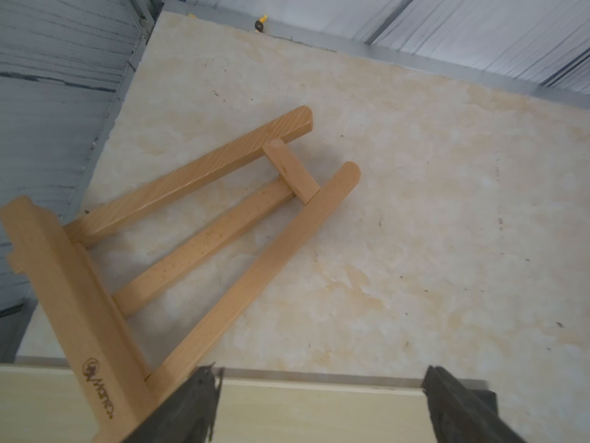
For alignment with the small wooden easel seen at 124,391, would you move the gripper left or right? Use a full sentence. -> To bring the tool in line with the small wooden easel seen at 124,391, nudge it left.
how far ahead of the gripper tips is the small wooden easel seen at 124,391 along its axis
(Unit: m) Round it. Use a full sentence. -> Along the gripper's pointing direction, the small wooden easel seen at 124,391 lies ahead of the fingertips by 0.04m.
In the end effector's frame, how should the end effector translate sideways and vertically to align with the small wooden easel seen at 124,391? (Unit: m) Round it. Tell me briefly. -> You'd move 0.12m left and 0.07m down.
